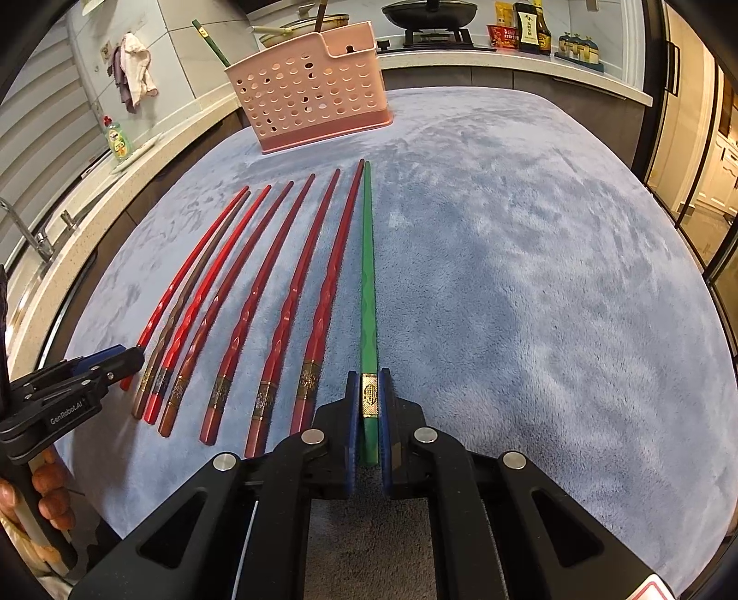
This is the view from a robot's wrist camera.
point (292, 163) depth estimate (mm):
285
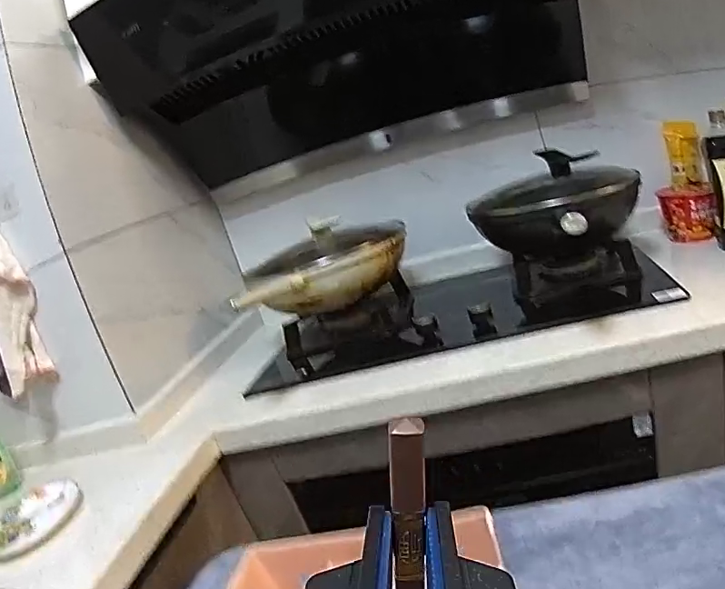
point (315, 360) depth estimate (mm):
1010
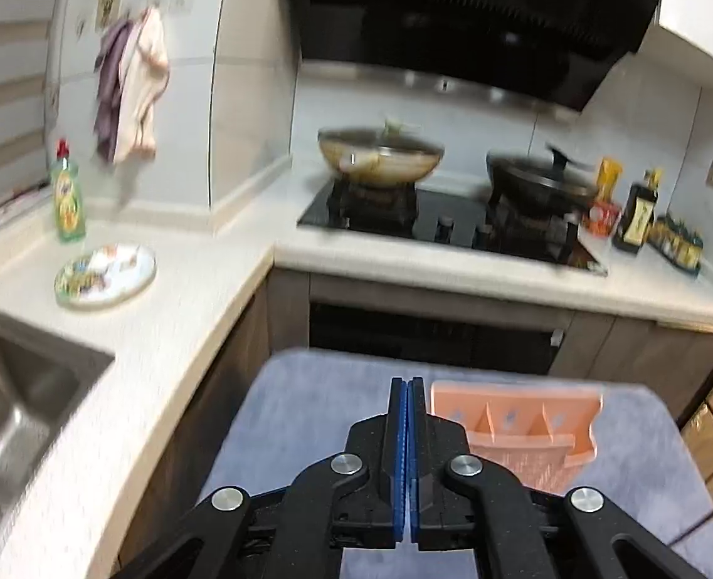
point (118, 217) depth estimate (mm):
766
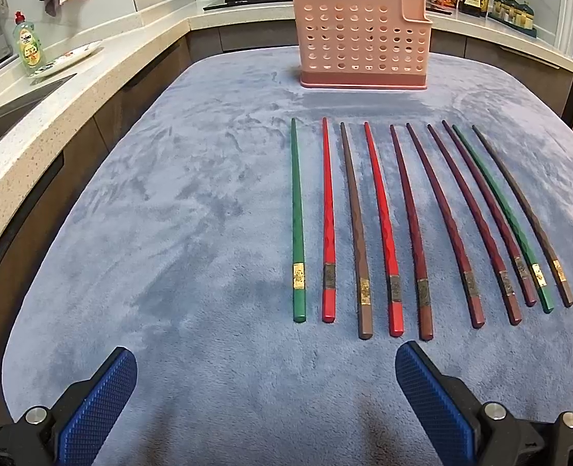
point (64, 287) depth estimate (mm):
209
